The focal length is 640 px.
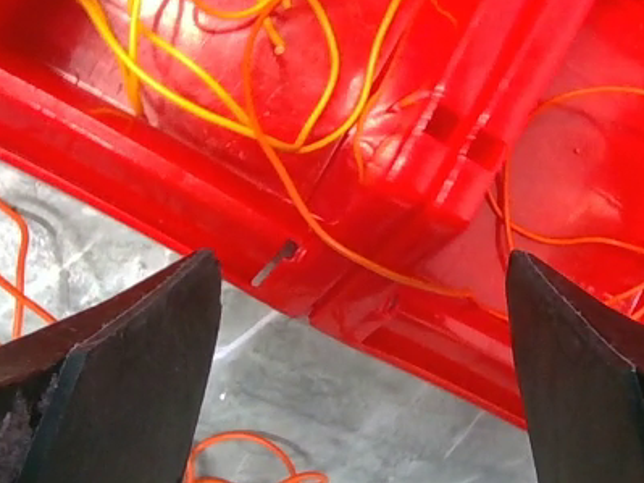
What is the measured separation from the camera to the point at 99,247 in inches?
7.72

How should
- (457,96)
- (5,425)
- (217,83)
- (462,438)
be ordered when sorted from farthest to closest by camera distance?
(462,438) > (217,83) > (457,96) > (5,425)

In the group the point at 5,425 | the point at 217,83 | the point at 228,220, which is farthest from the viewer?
the point at 217,83

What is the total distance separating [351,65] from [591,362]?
132 millimetres

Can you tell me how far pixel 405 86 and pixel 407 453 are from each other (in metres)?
0.121

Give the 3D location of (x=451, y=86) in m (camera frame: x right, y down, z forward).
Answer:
(0.026, -0.031, 0.125)

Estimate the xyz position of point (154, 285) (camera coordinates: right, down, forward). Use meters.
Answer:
(-0.032, 0.008, 0.125)

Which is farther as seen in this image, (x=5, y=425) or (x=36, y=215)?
(x=36, y=215)

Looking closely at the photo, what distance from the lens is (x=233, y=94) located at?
0.191 metres

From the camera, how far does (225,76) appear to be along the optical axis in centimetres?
19.1

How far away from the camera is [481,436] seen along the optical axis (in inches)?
8.65

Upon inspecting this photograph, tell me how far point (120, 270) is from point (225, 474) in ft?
0.236

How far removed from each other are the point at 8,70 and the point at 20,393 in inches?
3.63

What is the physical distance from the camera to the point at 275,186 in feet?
0.640

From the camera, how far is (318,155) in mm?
196

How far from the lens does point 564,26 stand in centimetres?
12.5

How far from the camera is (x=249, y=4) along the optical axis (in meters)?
0.189

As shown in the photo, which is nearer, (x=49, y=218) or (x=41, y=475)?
(x=41, y=475)

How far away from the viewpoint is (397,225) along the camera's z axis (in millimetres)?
136

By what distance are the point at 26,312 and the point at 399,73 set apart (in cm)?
13.2

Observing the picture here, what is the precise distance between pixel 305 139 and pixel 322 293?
56 millimetres

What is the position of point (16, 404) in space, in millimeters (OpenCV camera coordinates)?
(-33, 18, 74)

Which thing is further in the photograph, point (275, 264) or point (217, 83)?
point (217, 83)
